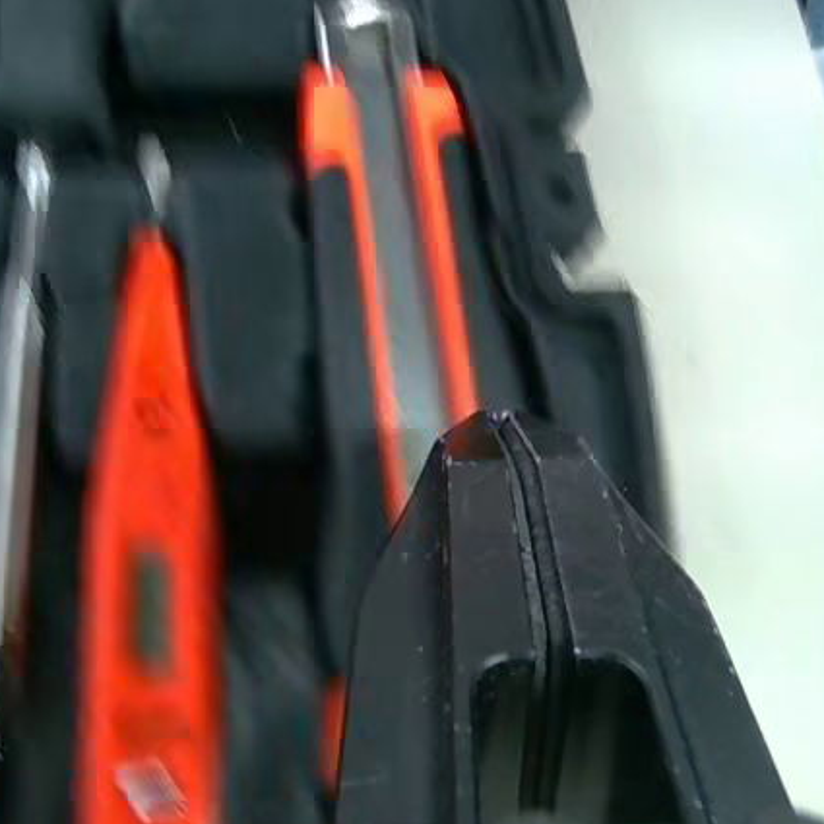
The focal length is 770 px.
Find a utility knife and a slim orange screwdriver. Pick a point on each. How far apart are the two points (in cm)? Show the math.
Utility knife: at (382, 303), depth ≈ 12.4 cm
Slim orange screwdriver: at (138, 516), depth ≈ 10.9 cm
Offset in the image plane ≈ 4.7 cm
Depth offset = 12.4 - 10.9 = 1.5 cm
Straight-line distance = sqrt(offset in the image plane^2 + depth offset^2) = sqrt(4.7^2 + 1.5^2) = 4.9 cm
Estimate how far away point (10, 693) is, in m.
0.104
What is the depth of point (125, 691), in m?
0.102
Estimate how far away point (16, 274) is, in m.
0.118
